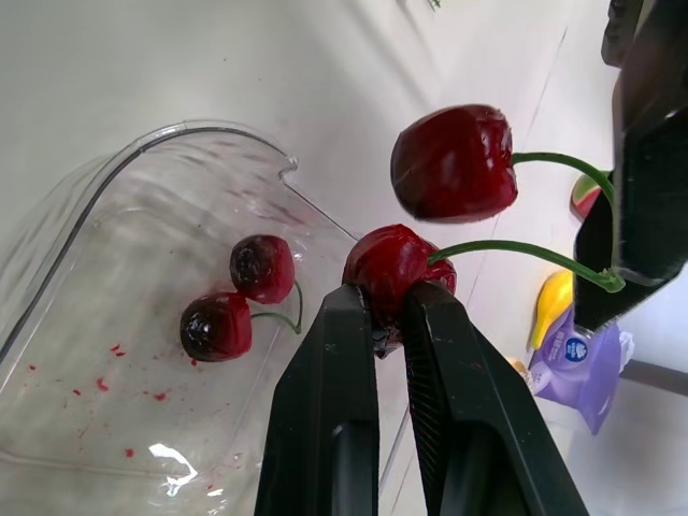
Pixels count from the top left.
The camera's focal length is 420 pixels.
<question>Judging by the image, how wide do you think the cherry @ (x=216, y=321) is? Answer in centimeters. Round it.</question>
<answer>About 3 cm, judging by the image.</answer>
